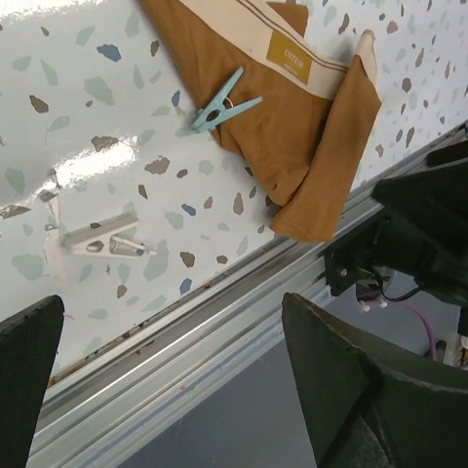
For alignment with the teal clip at [214, 114], the direction of travel is right.
Along the tool axis, the teal clip at [214, 114] sits beyond the tool tip by 17.5 cm.
The orange-brown cloth at [301, 140] appears at a camera distance of 33.8 cm.
From the hand's current position, the orange-brown cloth at [301, 140] is to the right.
